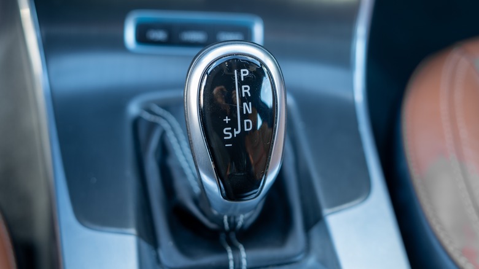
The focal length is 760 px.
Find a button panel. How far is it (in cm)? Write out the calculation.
Position in the image: (187, 30)
Edge pixels: (124, 32), (262, 27)
Span in pixels = √((262 − 124)² + (32 − 27)²) = 138 px
Real span ≈ 9.3 cm
Distance = focal length × real span ÷ span in pixels = 760 × 9.3 ÷ 138 = 51.2 cm
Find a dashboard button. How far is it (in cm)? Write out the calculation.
Position in the image: (154, 33)
Edge pixels: (136, 32), (171, 34)
Span in pixels = √((171 − 136)² + (34 − 32)²) = 35 px
Real span ≈ 2.4 cm
Distance = focal length × real span ÷ span in pixels = 760 × 2.4 ÷ 35 = 52.1 cm
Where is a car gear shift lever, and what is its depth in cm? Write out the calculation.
Position in the image: (236, 124)
Edge pixels: (234, 41), (236, 215)
Span in pixels = √((236 − 234)² + (215 − 41)²) = 174 px
Real span ≈ 9.1 cm
Distance = focal length × real span ÷ span in pixels = 760 × 9.1 ÷ 174 = 39.7 cm
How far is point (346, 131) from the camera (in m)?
0.51
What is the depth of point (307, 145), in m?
0.50
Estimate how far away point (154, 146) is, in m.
0.49
